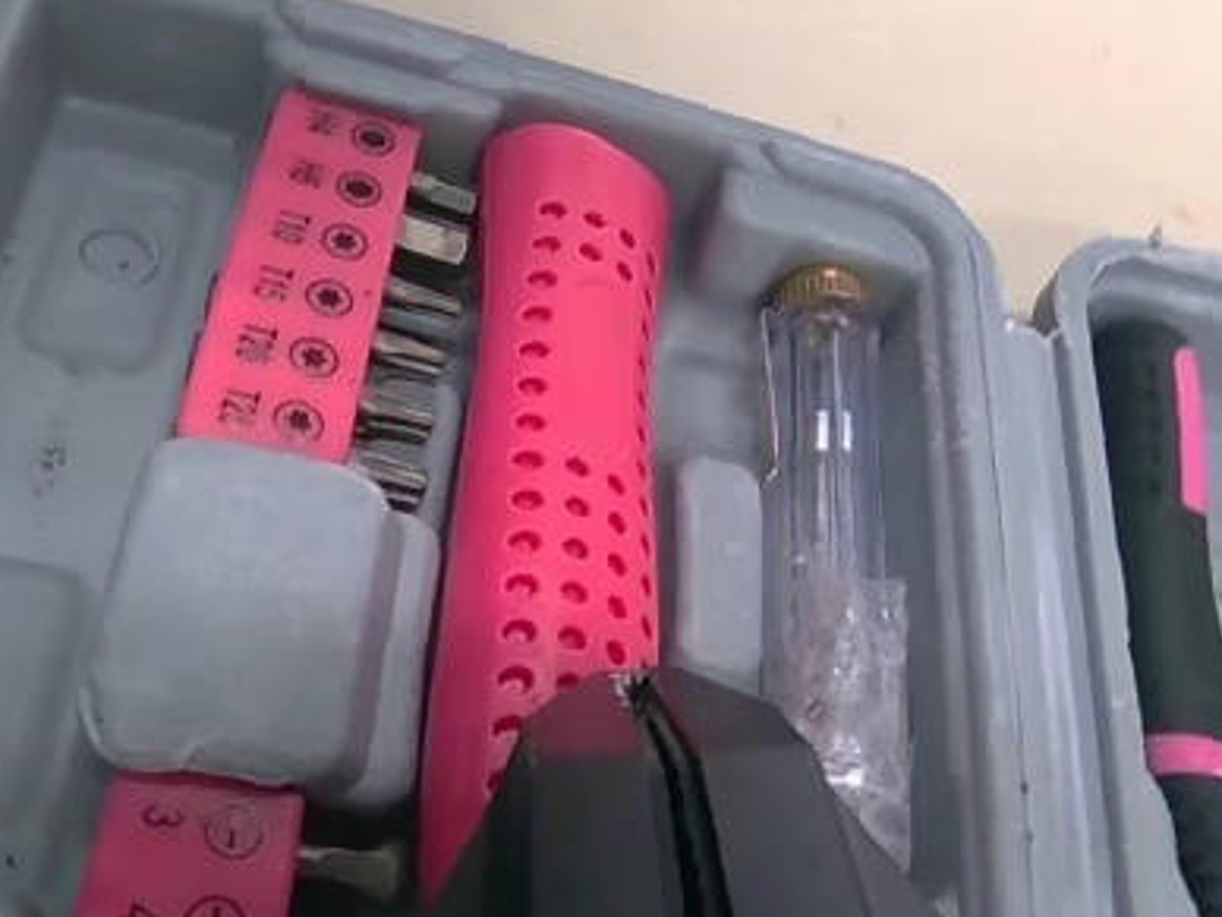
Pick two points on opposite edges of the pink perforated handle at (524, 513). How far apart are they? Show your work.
Actual size ≈ 1.9 cm
Endpoints: (453, 506), (656, 527)
Size in the image = sqrt((656 - 453)^2 + (527 - 506)^2) = 204 px
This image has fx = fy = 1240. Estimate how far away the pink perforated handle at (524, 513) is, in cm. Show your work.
Distance from the camera = focal length * actual size / size in the image = 1240 * 1.9 / 204 = 11.5 cm
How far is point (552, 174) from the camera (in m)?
0.13
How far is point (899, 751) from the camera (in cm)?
11.4
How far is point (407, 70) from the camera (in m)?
0.13
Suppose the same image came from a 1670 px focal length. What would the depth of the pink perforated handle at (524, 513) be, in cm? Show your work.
Distance from the camera = focal length * actual size / size in the image = 1670 * 1.9 / 204 = 15.6 cm
